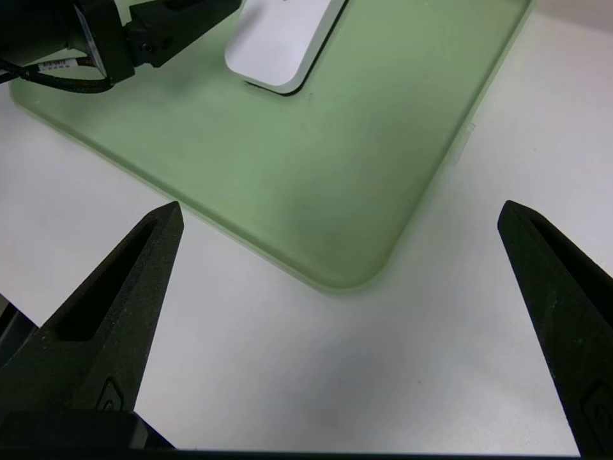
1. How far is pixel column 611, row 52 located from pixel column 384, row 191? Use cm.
16.3 cm
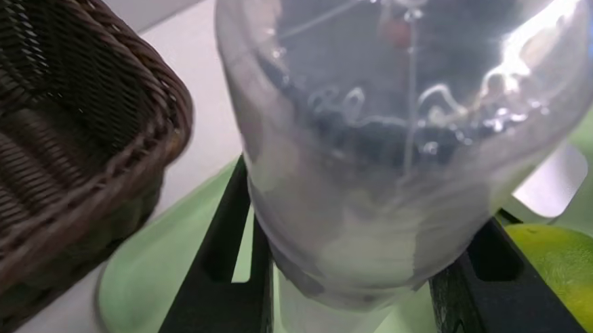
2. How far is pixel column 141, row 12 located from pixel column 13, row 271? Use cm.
26.5 cm
